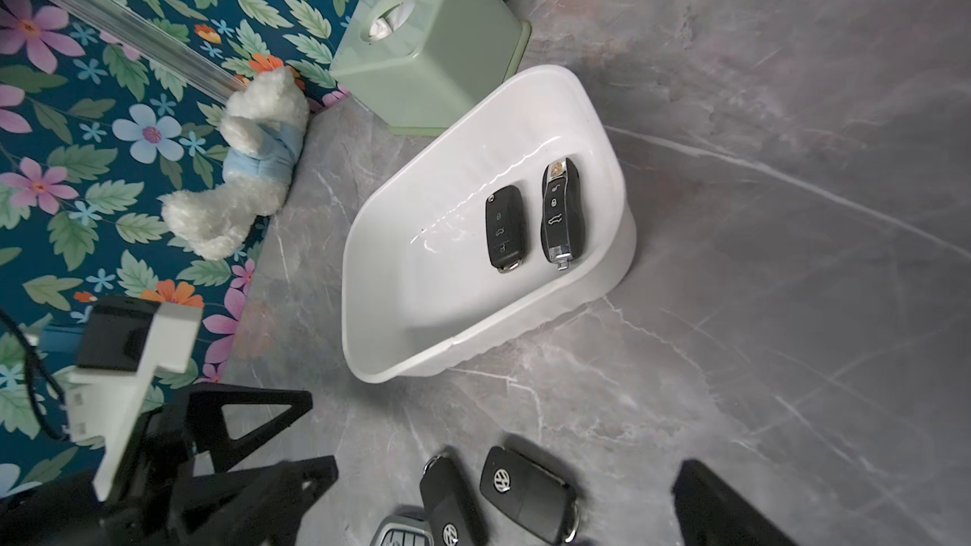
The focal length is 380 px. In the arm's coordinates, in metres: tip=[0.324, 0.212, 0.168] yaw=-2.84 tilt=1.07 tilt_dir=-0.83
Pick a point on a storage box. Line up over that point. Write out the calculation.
Storage box: pixel (423, 298)
Spot straight below the gripper: (659, 473)
Error right in the picture ≈ -0.181 m
Error up in the picture ≈ 0.133 m
Picture right, in the arm's axes = (cos(yaw), sin(yaw)) = (cos(-2.84), sin(-2.84)) = (-0.955, -0.297)
Picture up, in the arm's axes = (-sin(yaw), cos(yaw)) = (0.297, -0.955)
Move = error right · picture right + error up · picture up = -0.181 · (-0.955, -0.297) + 0.133 · (0.297, -0.955) = (0.212, -0.073) m
Goal = tip + move = (0.324, 0.212) + (0.212, -0.073) = (0.536, 0.139) m
Distance to move = √(0.212² + (-0.073)²) = 0.224 m
Already lined up (within 0.02 m)? 0.224 ≥ 0.02, so no
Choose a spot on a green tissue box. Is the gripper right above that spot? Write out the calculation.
Green tissue box: pixel (434, 55)
Spot straight below the gripper: (659, 473)
Error right in the picture ≈ -0.099 m
Error up in the picture ≈ 0.294 m
Picture right, in the arm's axes = (cos(yaw), sin(yaw)) = (cos(-2.84), sin(-2.84)) = (-0.955, -0.297)
Picture up, in the arm's axes = (-sin(yaw), cos(yaw)) = (0.297, -0.955)
Move = error right · picture right + error up · picture up = -0.099 · (-0.955, -0.297) + 0.294 · (0.297, -0.955) = (0.182, -0.251) m
Goal = tip + move = (0.324, 0.212) + (0.182, -0.251) = (0.506, -0.039) m
Distance to move = √(0.182² + (-0.251)²) = 0.310 m
Lined up (within 0.02 m)? 0.310 ≥ 0.02, so no
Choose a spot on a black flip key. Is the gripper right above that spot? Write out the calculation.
Black flip key: pixel (504, 228)
Spot straight below the gripper: (659, 473)
Error right in the picture ≈ -0.078 m
Error up in the picture ≈ 0.159 m
Picture right, in the arm's axes = (cos(yaw), sin(yaw)) = (cos(-2.84), sin(-2.84)) = (-0.955, -0.297)
Picture up, in the arm's axes = (-sin(yaw), cos(yaw)) = (0.297, -0.955)
Move = error right · picture right + error up · picture up = -0.078 · (-0.955, -0.297) + 0.159 · (0.297, -0.955) = (0.122, -0.129) m
Goal = tip + move = (0.324, 0.212) + (0.122, -0.129) = (0.446, 0.083) m
Distance to move = √(0.122² + (-0.129)²) = 0.178 m
Lined up (within 0.02 m)? 0.178 ≥ 0.02, so no
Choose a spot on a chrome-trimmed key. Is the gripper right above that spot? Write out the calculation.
Chrome-trimmed key: pixel (560, 209)
Spot straight below the gripper: (659, 473)
Error right in the picture ≈ -0.030 m
Error up in the picture ≈ 0.158 m
Picture right, in the arm's axes = (cos(yaw), sin(yaw)) = (cos(-2.84), sin(-2.84)) = (-0.955, -0.297)
Picture up, in the arm's axes = (-sin(yaw), cos(yaw)) = (0.297, -0.955)
Move = error right · picture right + error up · picture up = -0.030 · (-0.955, -0.297) + 0.158 · (0.297, -0.955) = (0.076, -0.142) m
Goal = tip + move = (0.324, 0.212) + (0.076, -0.142) = (0.400, 0.070) m
Distance to move = √(0.076² + (-0.142)²) = 0.161 m
Lined up (within 0.02 m)? 0.161 ≥ 0.02, so no
